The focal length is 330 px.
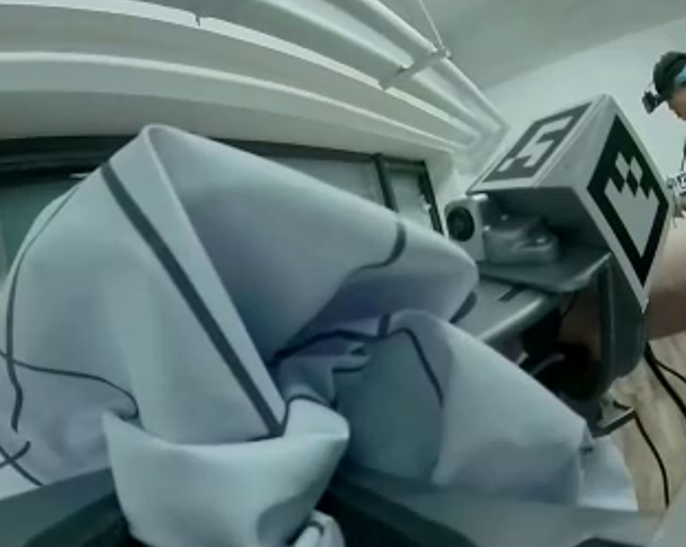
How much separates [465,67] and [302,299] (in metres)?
4.550

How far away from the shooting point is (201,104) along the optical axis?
41.74 inches

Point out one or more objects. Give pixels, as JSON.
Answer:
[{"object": "tablecloth", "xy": [238, 541]}]

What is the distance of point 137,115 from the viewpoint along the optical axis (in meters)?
0.949

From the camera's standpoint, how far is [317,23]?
1.124 metres

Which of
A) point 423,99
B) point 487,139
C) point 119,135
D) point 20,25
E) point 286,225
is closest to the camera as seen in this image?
point 286,225

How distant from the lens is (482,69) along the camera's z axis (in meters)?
3.550

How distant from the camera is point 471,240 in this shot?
6.69 inches

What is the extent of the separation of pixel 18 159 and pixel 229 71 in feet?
2.867

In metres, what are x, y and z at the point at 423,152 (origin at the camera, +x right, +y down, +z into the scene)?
(0.737, -1.055, 2.963)

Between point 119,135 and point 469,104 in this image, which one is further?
point 469,104

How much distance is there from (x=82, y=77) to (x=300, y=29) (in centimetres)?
80.5

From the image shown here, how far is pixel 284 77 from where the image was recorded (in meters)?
1.420

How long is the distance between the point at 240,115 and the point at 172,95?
1.160 feet

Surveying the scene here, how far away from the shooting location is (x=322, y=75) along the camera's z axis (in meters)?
1.565

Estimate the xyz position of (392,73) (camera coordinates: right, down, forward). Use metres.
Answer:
(0.321, -1.091, 1.750)

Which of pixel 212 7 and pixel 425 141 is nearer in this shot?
pixel 212 7

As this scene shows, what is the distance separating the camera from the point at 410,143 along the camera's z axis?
8.334 ft
